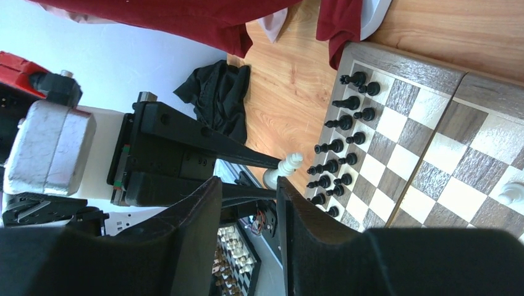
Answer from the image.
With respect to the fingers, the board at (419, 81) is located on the right.
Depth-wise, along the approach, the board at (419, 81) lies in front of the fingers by 12.9cm.
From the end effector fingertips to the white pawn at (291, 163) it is 5.5cm.
